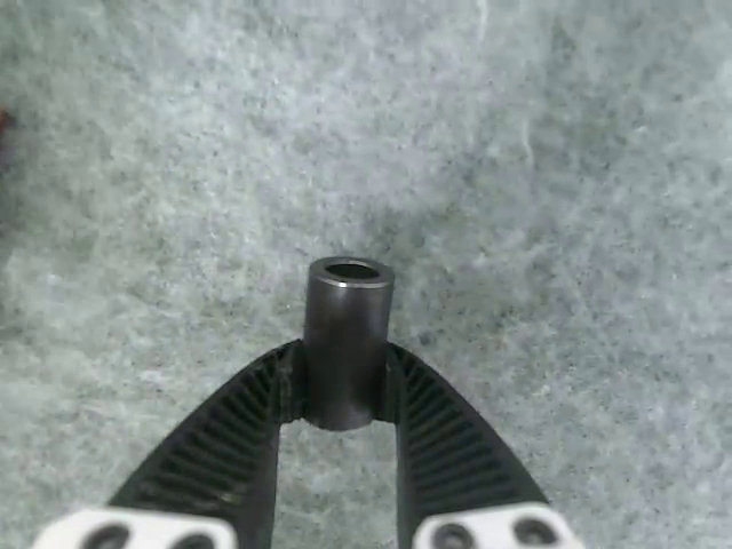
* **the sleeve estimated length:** 4.0 centimeters
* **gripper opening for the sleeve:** 2.0 centimeters
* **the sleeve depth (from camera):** 11.2 centimeters
